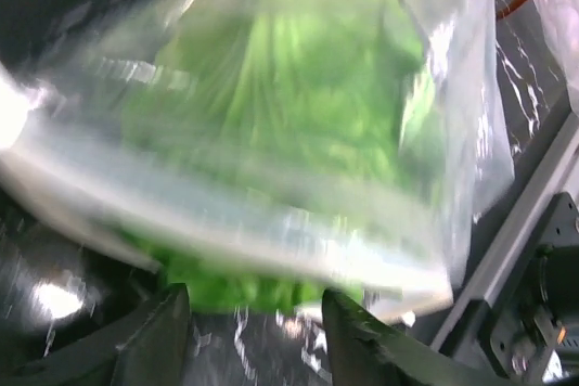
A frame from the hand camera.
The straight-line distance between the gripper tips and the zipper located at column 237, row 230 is 2.0 in.
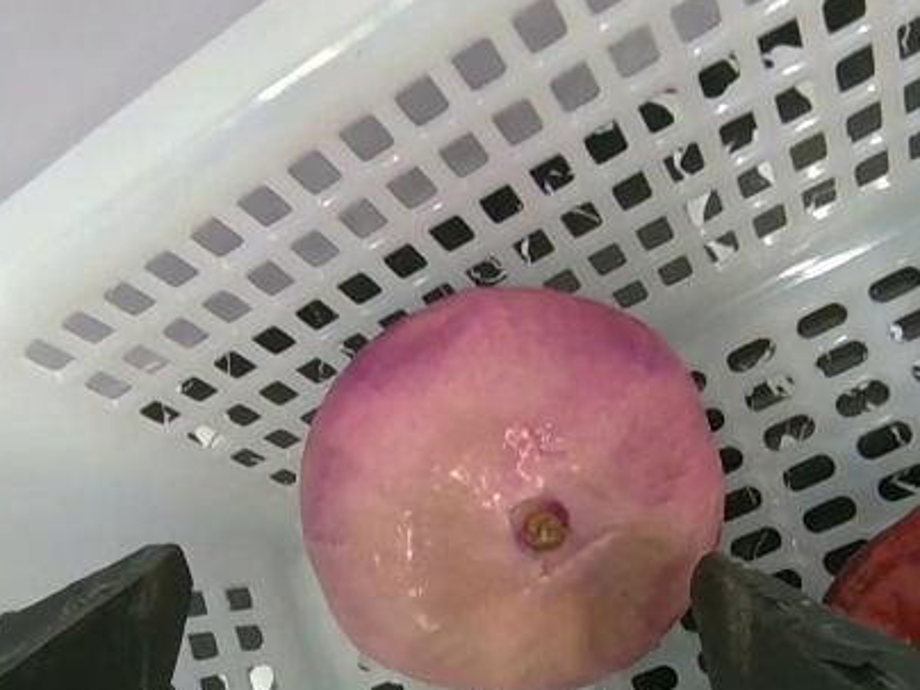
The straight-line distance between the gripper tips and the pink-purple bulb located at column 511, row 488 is 0.7 in.
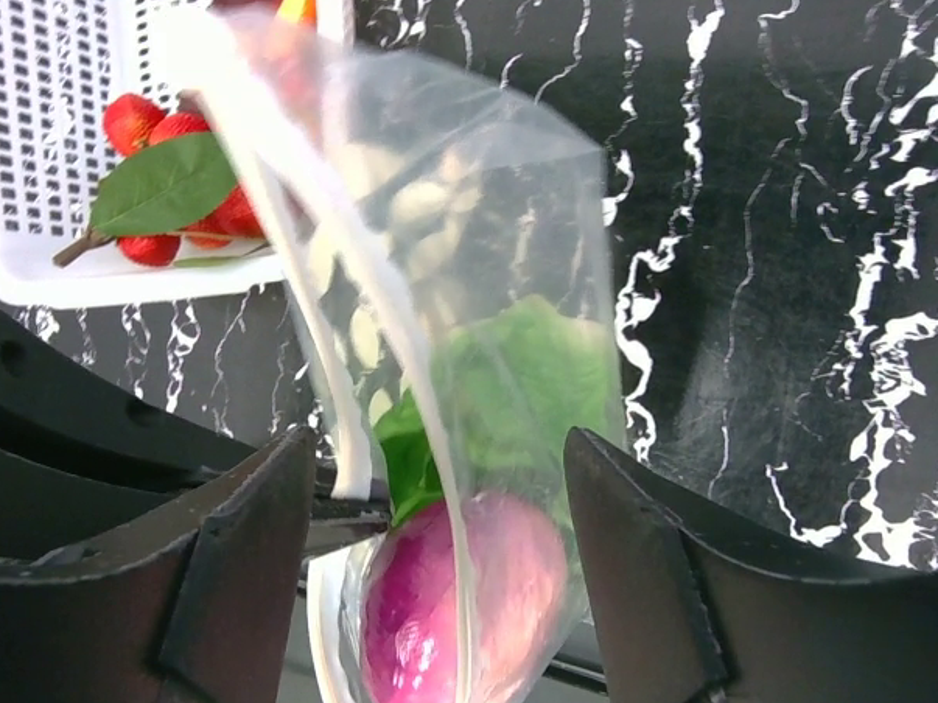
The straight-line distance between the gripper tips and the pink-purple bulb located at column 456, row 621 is 2.5 in.
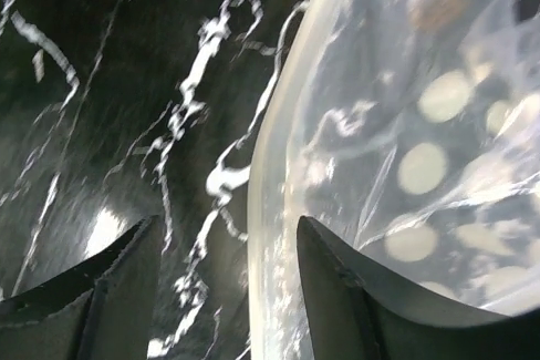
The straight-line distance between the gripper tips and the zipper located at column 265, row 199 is 3.1 in.
